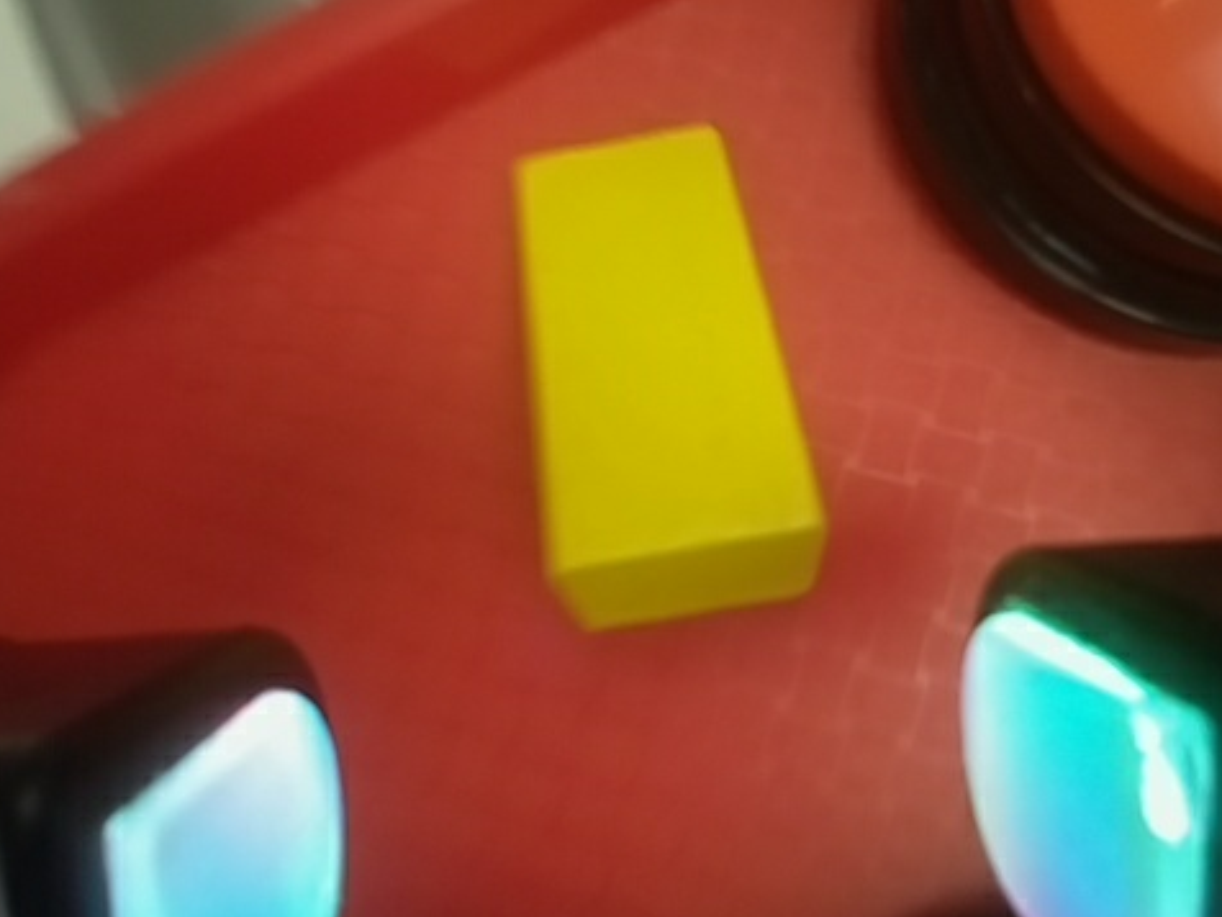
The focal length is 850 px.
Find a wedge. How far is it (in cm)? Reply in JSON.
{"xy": [661, 378], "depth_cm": 9.7}
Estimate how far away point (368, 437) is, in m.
0.118
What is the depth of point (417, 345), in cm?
11.9
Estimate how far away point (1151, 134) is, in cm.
8.7
